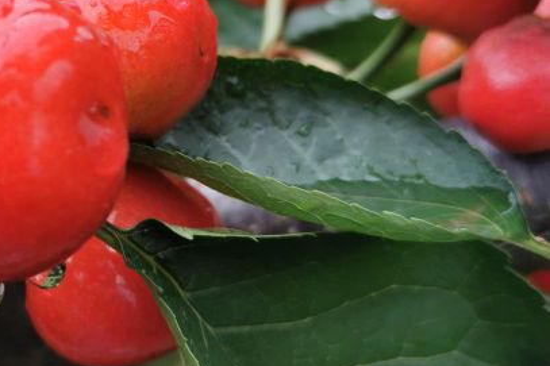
(1) Distance, the green leaf at (337, 155) to pixel (330, 311)?
Solution: My estimate is 1.4 cm.
(2) Say which is more distant from the camera: pixel (35, 142) or the green leaf at (337, 155).
Solution: The green leaf at (337, 155) is further.
(3) distance from pixel (35, 142) to pixel (81, 336)?
Solution: The distance is about 3.0 cm.
(4) In this picture, how far from the camera is pixel (330, 311)?
Solution: Close to 15.1 cm.
(5) How far from the camera would you say pixel (408, 314) is?
Solution: I'd say 15.2 cm.
(6) How far does pixel (81, 336) lie from the point of view of this shot?
Solution: Pixel (81, 336) sits about 15.1 cm away.
